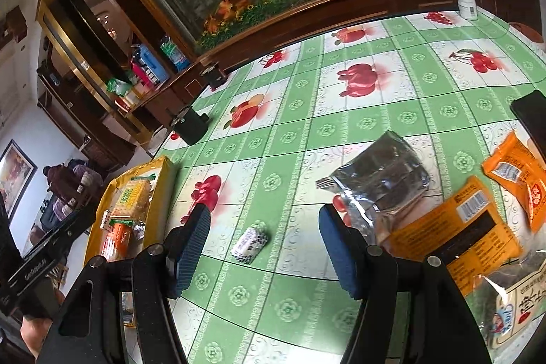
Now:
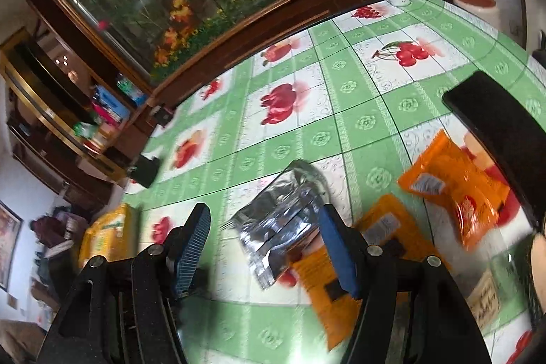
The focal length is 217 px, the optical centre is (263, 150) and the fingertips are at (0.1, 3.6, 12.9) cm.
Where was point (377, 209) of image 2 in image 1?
[470, 186]
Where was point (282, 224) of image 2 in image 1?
[391, 185]
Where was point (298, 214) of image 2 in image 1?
[404, 179]
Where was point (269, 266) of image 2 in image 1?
[375, 229]
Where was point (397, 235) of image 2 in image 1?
[488, 210]
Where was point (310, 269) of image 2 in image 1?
[413, 237]
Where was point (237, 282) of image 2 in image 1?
[313, 253]
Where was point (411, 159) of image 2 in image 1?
[489, 150]
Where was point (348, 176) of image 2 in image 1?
[437, 155]
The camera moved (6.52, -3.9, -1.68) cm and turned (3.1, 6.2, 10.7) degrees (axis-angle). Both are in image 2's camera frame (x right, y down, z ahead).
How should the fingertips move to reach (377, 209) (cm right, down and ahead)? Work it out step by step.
Same point in image 1: (470, 186)
Lens distortion: too large to triangulate
Depth by eye: about 13.8 cm
Right of the camera: about 8.3 cm
Down from the camera: about 4.3 cm
Offset = (right, down, depth) - fingertips = (8.3, 4.3, 13.8) - (0.1, 3.6, 12.9) = (8.2, 0.7, 0.9) cm
Between the fingers? no
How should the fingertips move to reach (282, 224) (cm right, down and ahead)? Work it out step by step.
Same point in image 1: (391, 185)
Lens distortion: too large to triangulate
Depth by eye: about 15.6 cm
Right of the camera: about 1.5 cm
Down from the camera: about 5.5 cm
Offset = (right, down, depth) - fingertips = (1.5, 5.5, 15.6) - (0.1, 3.6, 12.9) = (1.4, 1.9, 2.7) cm
Between the fingers? no
